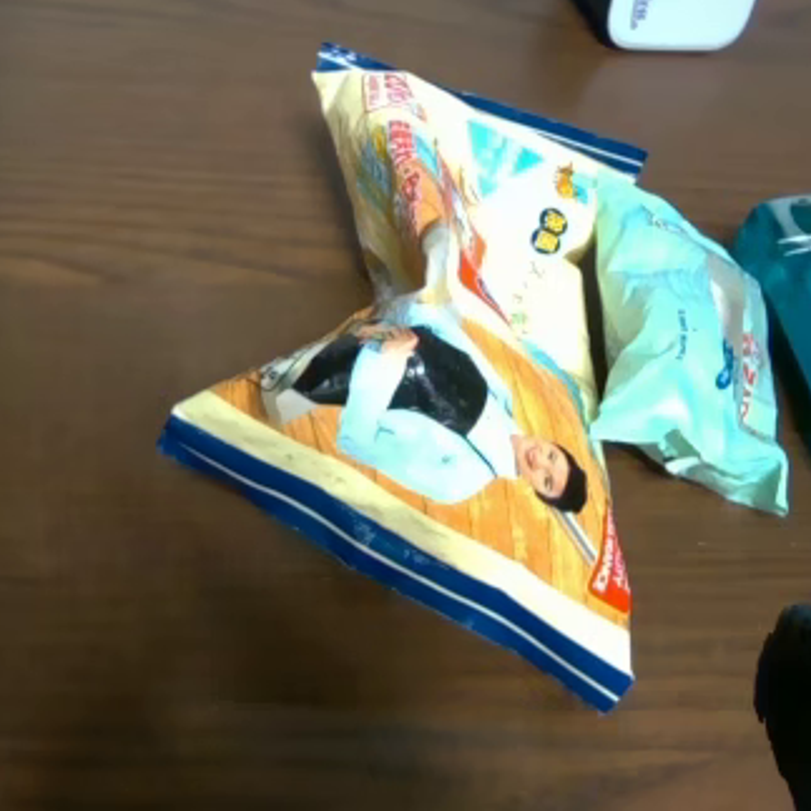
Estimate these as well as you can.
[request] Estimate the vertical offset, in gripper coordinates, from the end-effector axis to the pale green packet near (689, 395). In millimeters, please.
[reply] down 44 mm
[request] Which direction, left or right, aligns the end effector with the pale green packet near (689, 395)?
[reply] right
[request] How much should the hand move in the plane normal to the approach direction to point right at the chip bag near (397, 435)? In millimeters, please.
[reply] right 9 mm and down 30 mm
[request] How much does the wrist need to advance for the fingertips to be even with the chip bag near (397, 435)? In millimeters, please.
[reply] around 97 mm
